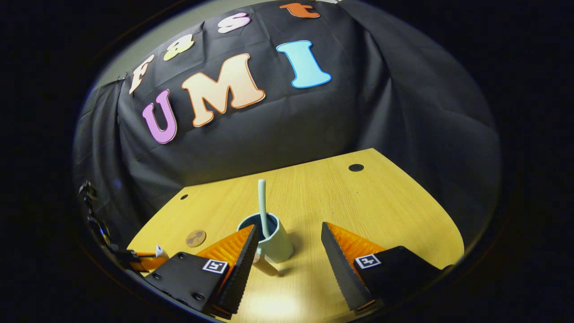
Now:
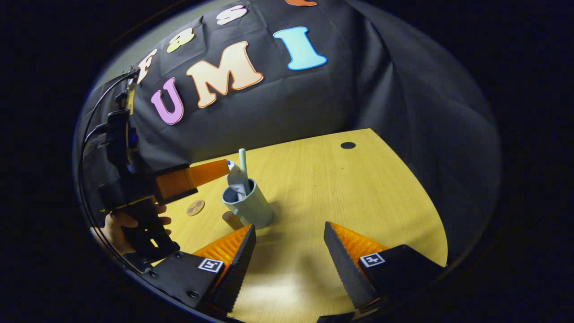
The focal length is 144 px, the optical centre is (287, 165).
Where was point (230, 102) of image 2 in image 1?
[228, 122]
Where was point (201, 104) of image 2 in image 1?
[196, 122]
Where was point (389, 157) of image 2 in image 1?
[399, 176]
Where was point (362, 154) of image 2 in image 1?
[373, 176]
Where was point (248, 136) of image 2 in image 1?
[248, 159]
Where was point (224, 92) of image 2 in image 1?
[222, 110]
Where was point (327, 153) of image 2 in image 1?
[336, 177]
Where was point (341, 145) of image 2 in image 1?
[349, 168]
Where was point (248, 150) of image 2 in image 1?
[249, 175]
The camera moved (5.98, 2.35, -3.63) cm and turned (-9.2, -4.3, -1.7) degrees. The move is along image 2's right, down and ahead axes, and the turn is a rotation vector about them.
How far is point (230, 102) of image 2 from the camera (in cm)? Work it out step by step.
In image 1: (228, 122)
Lens distortion: too large to triangulate
Depth by eye: about 57.0 cm
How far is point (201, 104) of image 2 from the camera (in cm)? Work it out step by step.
In image 1: (196, 122)
Lens distortion: too large to triangulate
Depth by eye: about 55.9 cm
